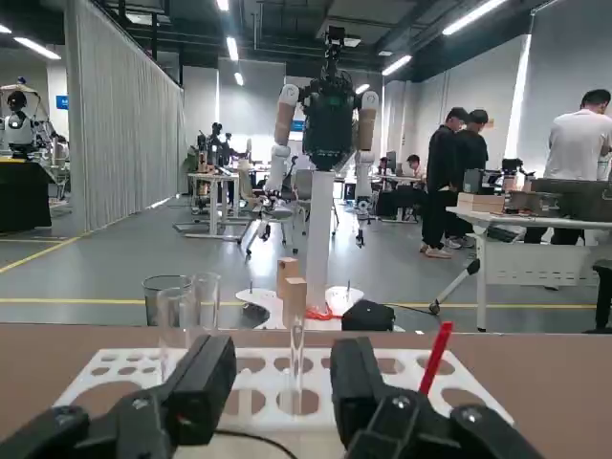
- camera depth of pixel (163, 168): 722 cm.
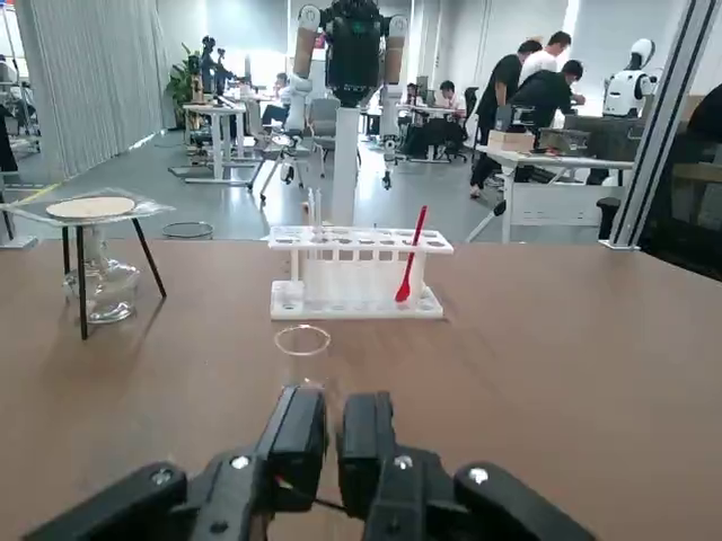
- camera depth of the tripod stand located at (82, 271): 45 cm.
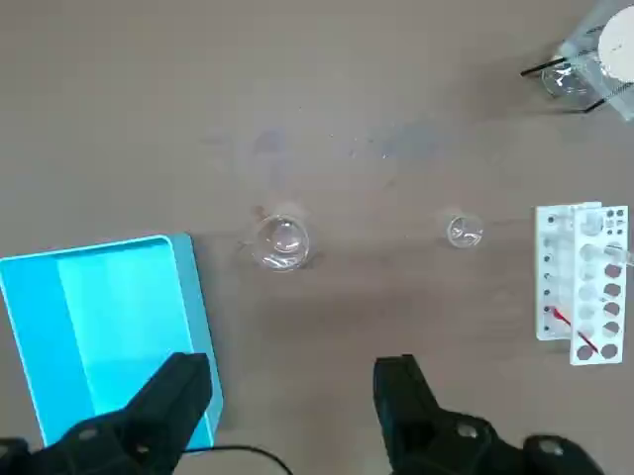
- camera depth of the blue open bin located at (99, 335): 63 cm.
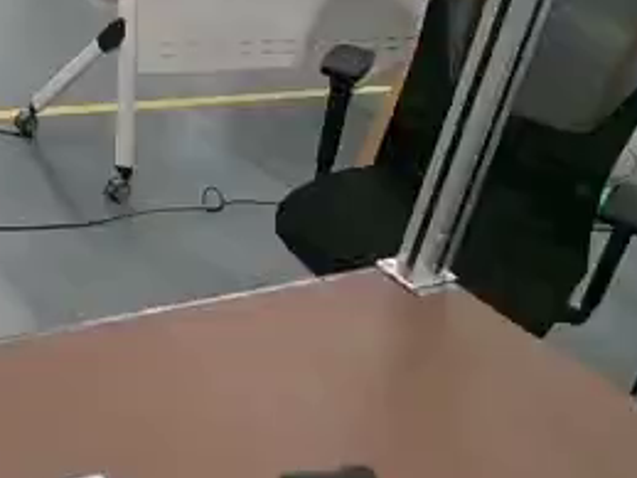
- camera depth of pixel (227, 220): 264 cm.
